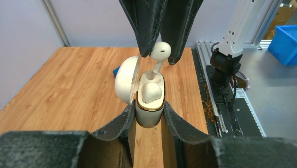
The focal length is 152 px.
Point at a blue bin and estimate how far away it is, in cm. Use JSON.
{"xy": [285, 42], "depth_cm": 62.2}
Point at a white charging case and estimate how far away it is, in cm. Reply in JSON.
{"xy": [149, 116], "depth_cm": 11.1}
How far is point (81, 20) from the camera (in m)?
0.764
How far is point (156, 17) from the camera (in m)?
0.108
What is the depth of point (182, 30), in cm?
12.2
